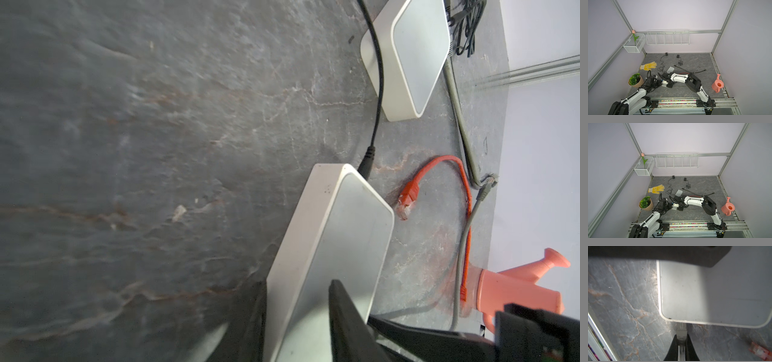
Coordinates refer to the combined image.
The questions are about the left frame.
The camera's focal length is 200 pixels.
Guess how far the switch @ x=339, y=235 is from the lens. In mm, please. Estimated at 102 mm.
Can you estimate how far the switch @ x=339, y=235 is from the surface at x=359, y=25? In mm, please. The distance is about 133 mm.
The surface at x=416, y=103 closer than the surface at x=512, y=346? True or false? False
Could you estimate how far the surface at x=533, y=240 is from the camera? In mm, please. I'd say 531 mm.
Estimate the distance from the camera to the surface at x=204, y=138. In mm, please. Its depth is about 83 mm.
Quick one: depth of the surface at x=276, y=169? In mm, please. Its depth is about 105 mm.
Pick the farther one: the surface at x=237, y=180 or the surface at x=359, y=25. The surface at x=359, y=25 is more distant.
